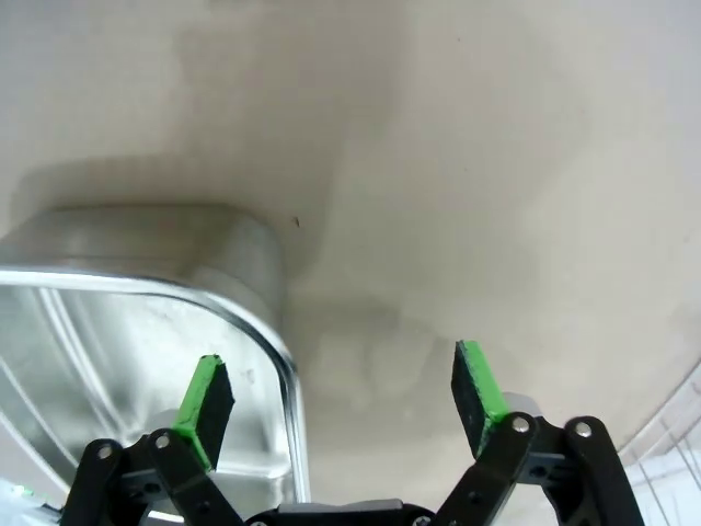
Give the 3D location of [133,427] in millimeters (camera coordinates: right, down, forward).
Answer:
(-119, 86, 184)

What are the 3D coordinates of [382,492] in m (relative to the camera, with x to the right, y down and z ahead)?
(0.022, 0.149, 0.240)

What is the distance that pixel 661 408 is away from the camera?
0.212m

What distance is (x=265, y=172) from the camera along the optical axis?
116 millimetres

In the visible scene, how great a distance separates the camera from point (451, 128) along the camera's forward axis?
0.360 ft

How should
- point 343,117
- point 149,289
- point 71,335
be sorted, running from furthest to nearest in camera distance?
point 71,335
point 343,117
point 149,289

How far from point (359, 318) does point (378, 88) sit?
0.272 ft

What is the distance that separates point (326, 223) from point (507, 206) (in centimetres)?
6.0

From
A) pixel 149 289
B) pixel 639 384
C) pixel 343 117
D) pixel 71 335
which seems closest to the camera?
pixel 149 289

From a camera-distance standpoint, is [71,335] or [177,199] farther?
[71,335]

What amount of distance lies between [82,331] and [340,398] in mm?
121

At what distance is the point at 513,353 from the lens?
0.164m

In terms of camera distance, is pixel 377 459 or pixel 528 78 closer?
pixel 528 78

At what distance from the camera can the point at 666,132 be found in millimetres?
106

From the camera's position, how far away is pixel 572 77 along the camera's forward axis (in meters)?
0.099

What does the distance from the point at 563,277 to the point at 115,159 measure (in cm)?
16.8

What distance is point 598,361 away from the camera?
0.565ft

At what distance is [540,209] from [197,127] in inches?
4.48

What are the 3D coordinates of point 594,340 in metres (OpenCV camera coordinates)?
(0.116, 0.033, 0.163)

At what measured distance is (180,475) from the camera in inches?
3.02

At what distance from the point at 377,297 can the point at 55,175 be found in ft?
0.415

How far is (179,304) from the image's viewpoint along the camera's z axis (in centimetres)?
14.1
